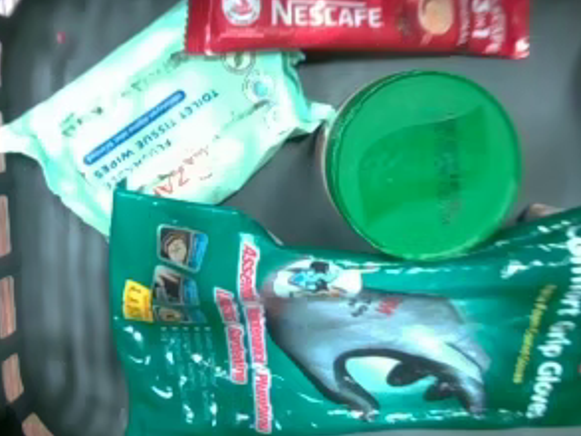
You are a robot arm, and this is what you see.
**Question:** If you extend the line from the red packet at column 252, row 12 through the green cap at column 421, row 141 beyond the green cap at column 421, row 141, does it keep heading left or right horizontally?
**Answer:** Right.

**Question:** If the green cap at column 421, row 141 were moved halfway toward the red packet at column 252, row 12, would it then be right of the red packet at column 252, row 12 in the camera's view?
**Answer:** Yes.

